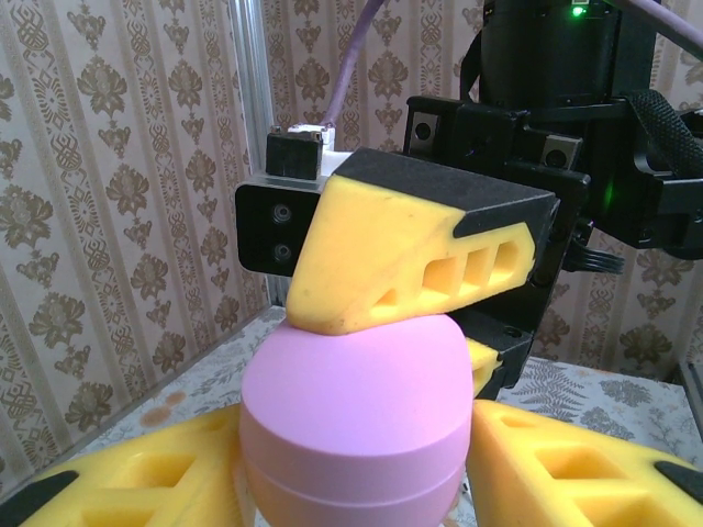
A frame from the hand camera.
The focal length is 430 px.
closest to lens, the surface at column 183, row 242 or the case at column 357, row 423: The case at column 357, row 423.
closest to lens, the surface at column 462, row 279 or the surface at column 255, row 462: The surface at column 255, row 462.
closest to lens, the surface at column 438, row 437 or the surface at column 575, row 349: The surface at column 438, row 437.
